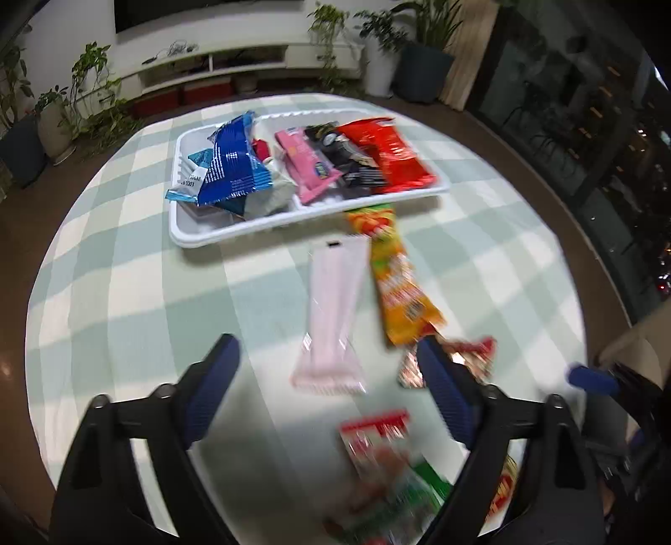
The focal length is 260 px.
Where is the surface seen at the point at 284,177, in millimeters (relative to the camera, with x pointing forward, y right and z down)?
(203, -36, -77)

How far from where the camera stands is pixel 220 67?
133.7 centimetres

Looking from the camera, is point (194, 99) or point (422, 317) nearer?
point (422, 317)

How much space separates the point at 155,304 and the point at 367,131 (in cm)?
29.1

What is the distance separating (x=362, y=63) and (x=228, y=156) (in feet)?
7.49

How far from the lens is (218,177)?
18.8cm

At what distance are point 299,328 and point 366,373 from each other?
0.06 m

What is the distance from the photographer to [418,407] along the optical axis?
0.510 ft

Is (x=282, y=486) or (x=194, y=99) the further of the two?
(x=194, y=99)

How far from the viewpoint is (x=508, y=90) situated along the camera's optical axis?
1638mm

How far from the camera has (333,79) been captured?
1722 millimetres

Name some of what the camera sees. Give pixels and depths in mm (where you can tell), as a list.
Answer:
- white tray (218, 237): 185 mm
- orange packet (398, 289): 174 mm
- pale pink packet (334, 313): 189 mm
- worktop (104, 293)

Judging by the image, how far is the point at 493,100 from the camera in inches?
72.41

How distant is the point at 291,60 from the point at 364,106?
1.67 metres

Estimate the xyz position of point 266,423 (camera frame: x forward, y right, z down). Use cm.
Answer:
(14.0, -3.9, 9.6)

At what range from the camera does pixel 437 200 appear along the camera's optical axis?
0.28m

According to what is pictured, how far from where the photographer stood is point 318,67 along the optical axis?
5.169 ft

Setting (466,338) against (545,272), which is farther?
(545,272)
